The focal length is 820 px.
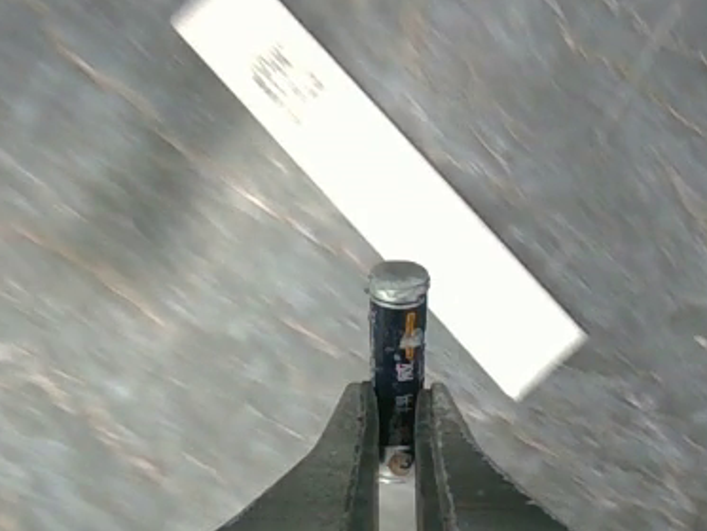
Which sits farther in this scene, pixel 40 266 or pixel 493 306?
pixel 40 266

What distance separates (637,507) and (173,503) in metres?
0.141

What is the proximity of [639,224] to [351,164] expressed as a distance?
0.283ft

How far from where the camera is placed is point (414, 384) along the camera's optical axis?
143mm

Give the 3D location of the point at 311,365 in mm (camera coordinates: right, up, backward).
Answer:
(-12, -30, -249)

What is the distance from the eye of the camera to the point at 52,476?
26.2 centimetres

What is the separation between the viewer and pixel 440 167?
24.4 centimetres

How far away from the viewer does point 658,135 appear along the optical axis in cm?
23.3

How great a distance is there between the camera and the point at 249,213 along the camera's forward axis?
253mm

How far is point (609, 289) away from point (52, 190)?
0.173m

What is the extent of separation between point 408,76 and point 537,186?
0.165 ft

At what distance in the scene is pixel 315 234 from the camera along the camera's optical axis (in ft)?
0.818

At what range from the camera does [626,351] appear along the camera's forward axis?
0.766ft

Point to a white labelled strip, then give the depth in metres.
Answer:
(378,177), 0.245 metres

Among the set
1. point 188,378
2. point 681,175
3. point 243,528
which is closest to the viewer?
point 243,528

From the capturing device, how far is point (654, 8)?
0.234 meters

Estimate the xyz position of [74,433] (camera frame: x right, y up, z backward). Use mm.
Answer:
(-87, -53, -261)

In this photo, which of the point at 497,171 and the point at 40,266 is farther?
the point at 40,266
